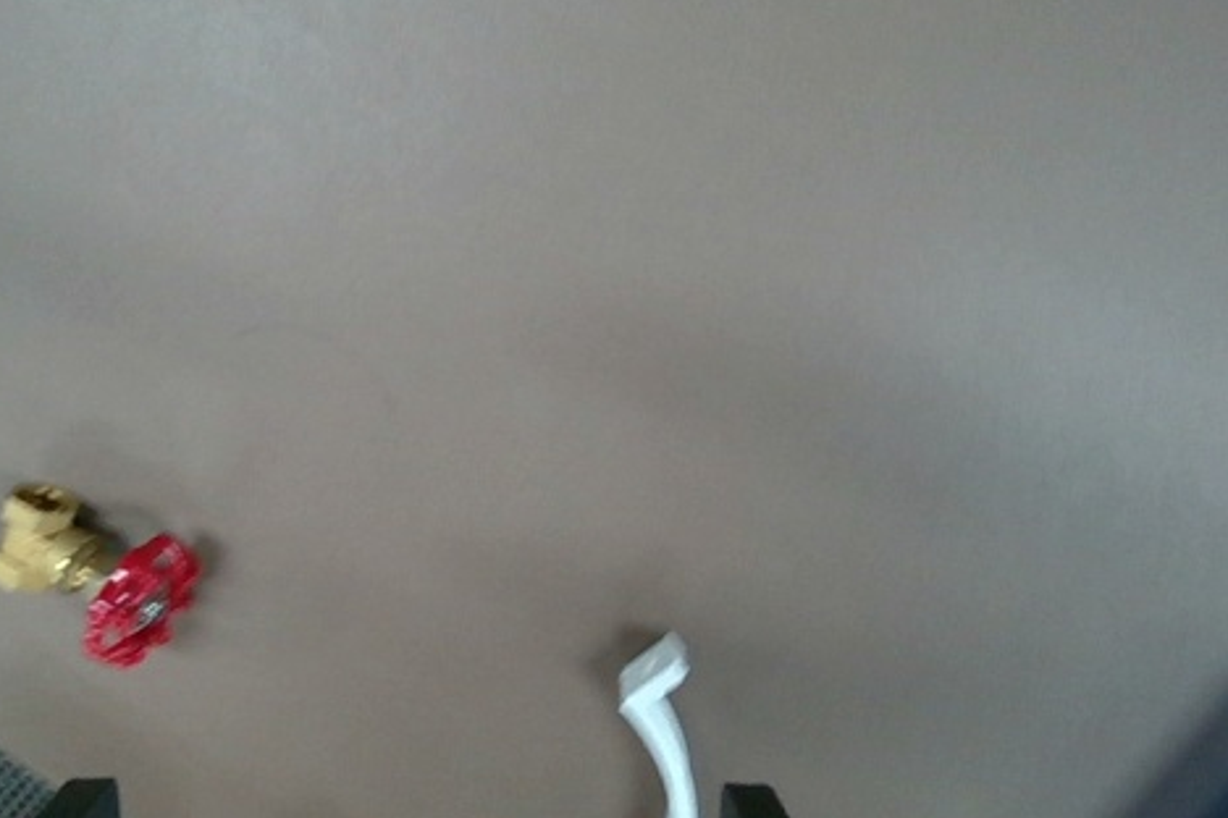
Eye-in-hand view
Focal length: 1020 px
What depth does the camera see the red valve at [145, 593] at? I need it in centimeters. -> 35.2
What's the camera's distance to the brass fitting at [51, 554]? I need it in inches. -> 14.4
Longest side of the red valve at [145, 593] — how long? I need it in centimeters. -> 4.9
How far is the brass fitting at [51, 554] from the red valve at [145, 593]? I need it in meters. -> 0.043
